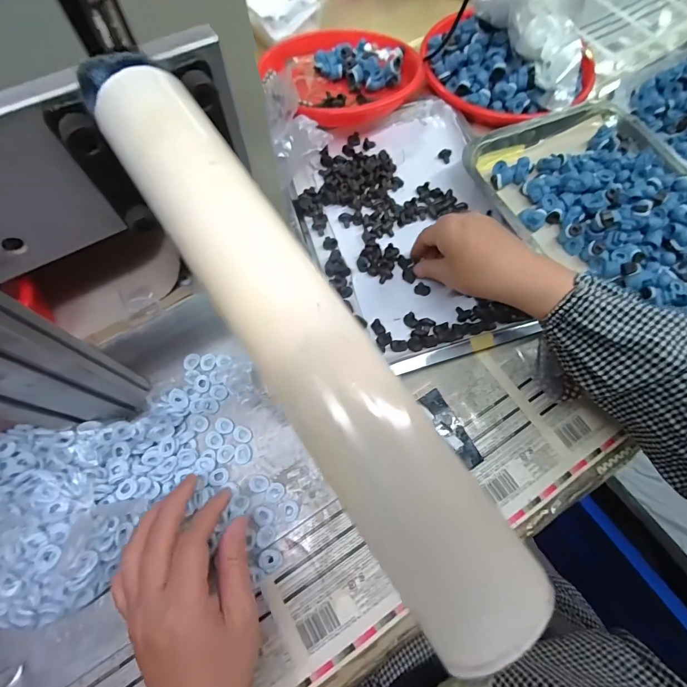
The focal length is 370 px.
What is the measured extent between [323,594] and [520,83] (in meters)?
0.632

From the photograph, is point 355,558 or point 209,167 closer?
point 209,167

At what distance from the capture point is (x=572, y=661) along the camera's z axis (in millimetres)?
237

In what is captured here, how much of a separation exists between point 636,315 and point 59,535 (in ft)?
1.462

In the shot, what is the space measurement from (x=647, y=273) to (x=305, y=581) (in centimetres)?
45.1

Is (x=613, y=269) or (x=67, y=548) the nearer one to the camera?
(x=67, y=548)

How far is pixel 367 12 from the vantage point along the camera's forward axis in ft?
2.031

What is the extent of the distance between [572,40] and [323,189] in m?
0.363

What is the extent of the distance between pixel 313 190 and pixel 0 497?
1.355 ft

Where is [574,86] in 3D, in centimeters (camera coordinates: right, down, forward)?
(29.2, -32.5, 47.1)

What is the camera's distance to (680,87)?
0.487 m

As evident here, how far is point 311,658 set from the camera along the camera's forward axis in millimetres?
292

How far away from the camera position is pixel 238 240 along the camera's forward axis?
83mm

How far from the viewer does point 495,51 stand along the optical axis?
497mm

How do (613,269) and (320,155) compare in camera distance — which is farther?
(320,155)

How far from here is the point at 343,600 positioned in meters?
0.307

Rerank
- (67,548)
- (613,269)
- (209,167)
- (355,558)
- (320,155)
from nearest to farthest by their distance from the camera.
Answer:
(209,167)
(67,548)
(355,558)
(613,269)
(320,155)

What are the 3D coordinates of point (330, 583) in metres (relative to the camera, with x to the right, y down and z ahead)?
(-0.011, 0.201, 0.312)

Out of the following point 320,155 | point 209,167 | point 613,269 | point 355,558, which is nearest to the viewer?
point 209,167

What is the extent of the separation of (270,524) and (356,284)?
251 mm

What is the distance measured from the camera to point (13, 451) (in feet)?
0.922

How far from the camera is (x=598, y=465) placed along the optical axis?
1.147ft

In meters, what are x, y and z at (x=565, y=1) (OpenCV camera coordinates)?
(0.276, -0.424, 0.463)
